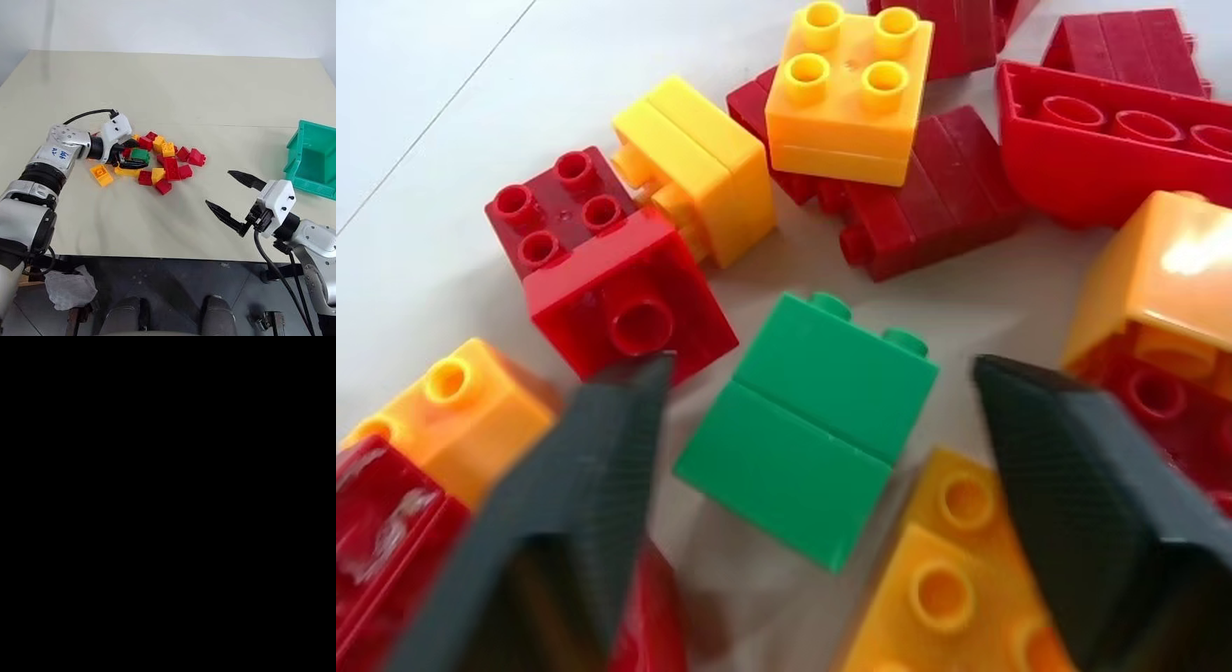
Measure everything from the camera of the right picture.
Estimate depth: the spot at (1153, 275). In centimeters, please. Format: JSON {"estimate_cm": 9.2}
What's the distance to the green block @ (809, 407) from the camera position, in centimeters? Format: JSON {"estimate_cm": 9.3}
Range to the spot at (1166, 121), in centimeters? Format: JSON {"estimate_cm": 11.0}
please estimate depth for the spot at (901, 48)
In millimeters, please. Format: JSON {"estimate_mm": 113}
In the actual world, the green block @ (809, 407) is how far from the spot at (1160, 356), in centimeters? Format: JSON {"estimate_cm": 6.1}
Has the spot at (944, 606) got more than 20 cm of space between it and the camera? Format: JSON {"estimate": false}
